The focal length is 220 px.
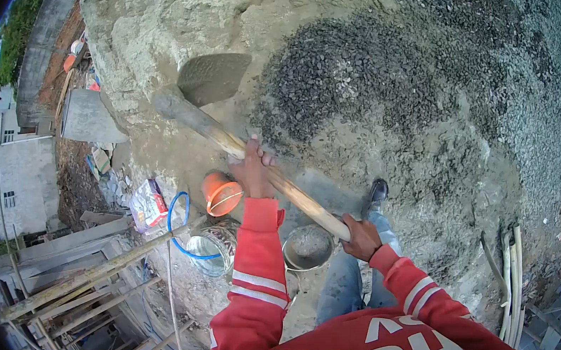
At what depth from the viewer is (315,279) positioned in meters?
1.444

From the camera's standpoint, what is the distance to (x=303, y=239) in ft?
4.327

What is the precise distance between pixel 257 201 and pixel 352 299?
1.548ft

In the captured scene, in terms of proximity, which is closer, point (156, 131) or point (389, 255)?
point (389, 255)

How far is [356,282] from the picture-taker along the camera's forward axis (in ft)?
2.337

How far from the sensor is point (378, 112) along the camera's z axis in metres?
1.108

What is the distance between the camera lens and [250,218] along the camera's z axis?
375 mm

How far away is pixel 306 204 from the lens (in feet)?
1.430

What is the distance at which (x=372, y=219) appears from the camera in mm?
1040

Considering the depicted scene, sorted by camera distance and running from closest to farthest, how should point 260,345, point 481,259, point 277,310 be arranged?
point 260,345
point 277,310
point 481,259

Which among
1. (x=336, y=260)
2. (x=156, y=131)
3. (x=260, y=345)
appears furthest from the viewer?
(x=156, y=131)

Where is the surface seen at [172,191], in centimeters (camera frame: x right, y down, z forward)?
(-98.1, 14.8, 180.7)

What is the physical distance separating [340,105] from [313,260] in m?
0.925

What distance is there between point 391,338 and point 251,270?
0.273m

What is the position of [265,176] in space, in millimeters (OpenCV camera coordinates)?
(-27, 3, 394)

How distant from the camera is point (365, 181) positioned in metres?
1.240

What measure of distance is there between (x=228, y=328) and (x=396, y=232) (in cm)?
123.0

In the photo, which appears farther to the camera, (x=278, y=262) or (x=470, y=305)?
(x=470, y=305)

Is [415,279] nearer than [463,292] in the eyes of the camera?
Yes

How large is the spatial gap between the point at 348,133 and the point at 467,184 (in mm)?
898

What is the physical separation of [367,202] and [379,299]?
2.596 feet

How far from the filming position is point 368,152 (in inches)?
48.73

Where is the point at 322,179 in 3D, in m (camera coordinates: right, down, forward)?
(0.261, 0.027, 1.330)
